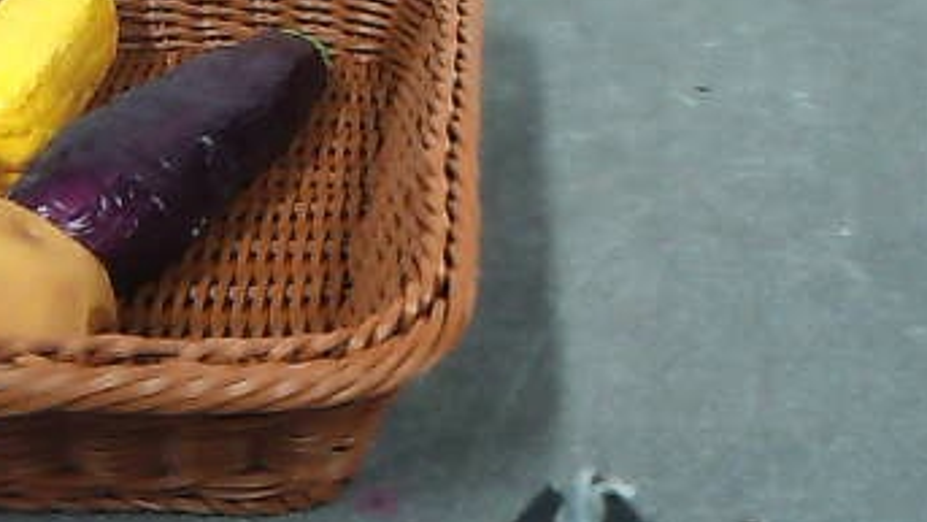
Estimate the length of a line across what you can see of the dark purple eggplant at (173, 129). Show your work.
Real size ≈ 4.0 cm
Opposite edges: (134, 90), (238, 193)
Size in pixels = √((238 − 134)² + (193 − 90)²) = 146 px
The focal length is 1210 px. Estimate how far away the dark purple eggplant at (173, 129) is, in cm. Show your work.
Distance from the camera = focal length × real size ÷ size in pixels = 1210 × 4.0 ÷ 146 = 33.2 cm
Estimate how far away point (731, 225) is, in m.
0.406
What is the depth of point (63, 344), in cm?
23.1
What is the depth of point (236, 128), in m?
0.354
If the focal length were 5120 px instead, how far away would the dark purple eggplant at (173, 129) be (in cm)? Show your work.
Distance from the camera = focal length × real size ÷ size in pixels = 5120 × 4.0 ÷ 146 = 140.3 cm
